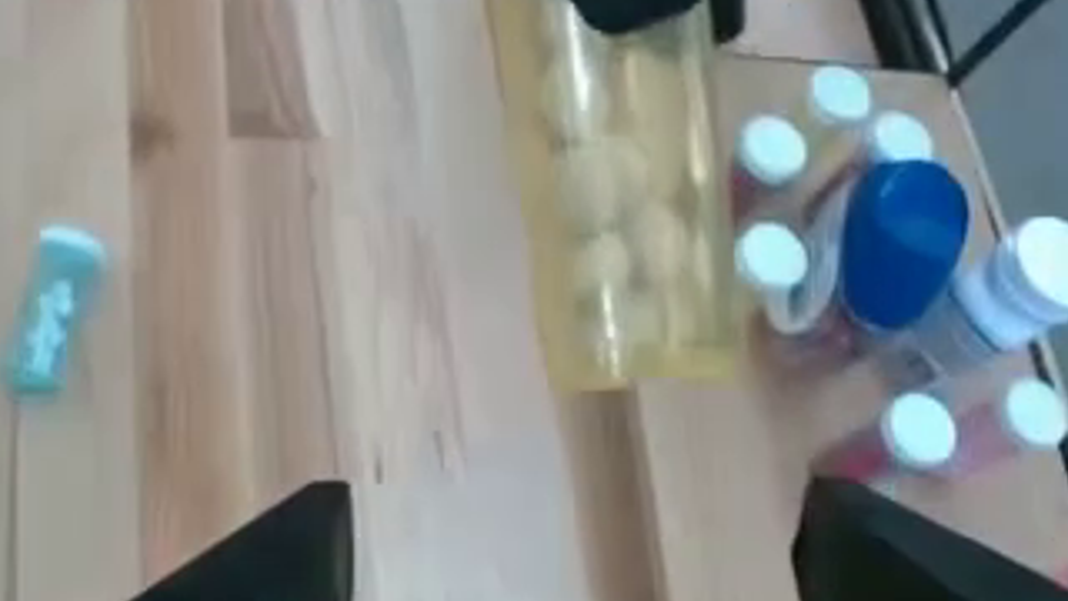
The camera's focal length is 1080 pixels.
**Question:** Would it be accurate to say the cap @ (909, 215) is farther from the camera than the pale yellow bottle @ (612, 141)?
**Answer:** yes

**Question:** When the pale yellow bottle @ (612, 141) is spotted after the cap @ (909, 215) during a straight side-to-side glance across the photo, toward which side, right or left, is the glance moving?
**Answer:** left

**Question:** From this camera angle, which side of the cap @ (909, 215) should you avoid searching to find the pale yellow bottle @ (612, 141): right or left?
**Answer:** right

**Question:** If an editor dragged the two together until they overlapped, respecting occlusion by depth, which of the cap @ (909, 215) or the pale yellow bottle @ (612, 141) would get covered?
**Answer:** the cap

